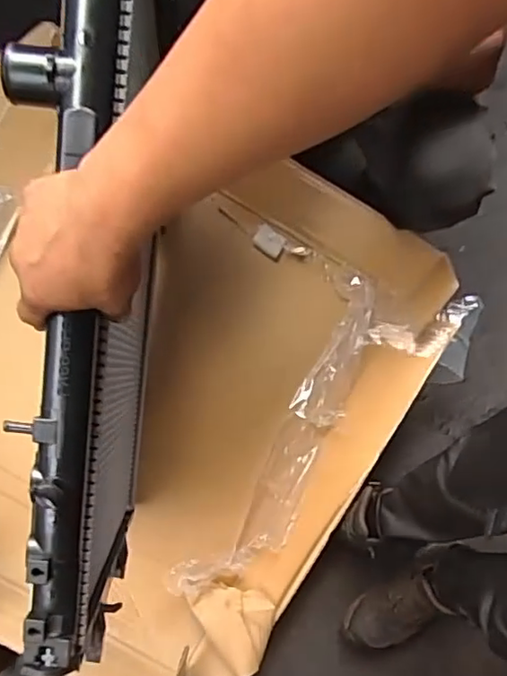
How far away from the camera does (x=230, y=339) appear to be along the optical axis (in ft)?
3.783

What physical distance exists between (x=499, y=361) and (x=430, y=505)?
501 millimetres

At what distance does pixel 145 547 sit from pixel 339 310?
1.947 ft

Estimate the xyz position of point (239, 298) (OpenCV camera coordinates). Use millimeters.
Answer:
(-32, -65, 1158)

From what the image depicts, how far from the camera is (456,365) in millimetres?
1115

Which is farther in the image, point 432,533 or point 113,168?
point 432,533

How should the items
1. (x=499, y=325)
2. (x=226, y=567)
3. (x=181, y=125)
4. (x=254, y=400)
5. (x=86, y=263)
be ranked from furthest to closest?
(x=499, y=325), (x=254, y=400), (x=226, y=567), (x=86, y=263), (x=181, y=125)

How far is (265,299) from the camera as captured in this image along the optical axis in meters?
1.170

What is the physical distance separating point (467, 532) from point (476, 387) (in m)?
0.460

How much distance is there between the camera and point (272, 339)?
3.848 ft

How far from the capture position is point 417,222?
100.3 centimetres

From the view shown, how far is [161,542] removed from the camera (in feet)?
3.360

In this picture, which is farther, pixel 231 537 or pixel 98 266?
pixel 231 537

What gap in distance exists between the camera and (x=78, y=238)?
0.363 meters

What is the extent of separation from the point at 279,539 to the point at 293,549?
0.032m

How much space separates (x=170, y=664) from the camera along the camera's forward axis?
94.6 cm

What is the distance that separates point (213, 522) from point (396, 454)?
42.8 centimetres

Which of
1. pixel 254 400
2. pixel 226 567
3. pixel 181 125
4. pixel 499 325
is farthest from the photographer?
pixel 499 325

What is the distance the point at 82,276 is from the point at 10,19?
4.874 ft

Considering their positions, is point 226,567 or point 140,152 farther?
point 226,567

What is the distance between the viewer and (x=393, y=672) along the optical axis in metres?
1.093

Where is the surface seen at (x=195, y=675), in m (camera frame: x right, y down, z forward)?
(-0.106, 0.631, 0.966)

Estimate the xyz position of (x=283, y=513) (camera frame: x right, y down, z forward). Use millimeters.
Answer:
(56, 333, 1053)
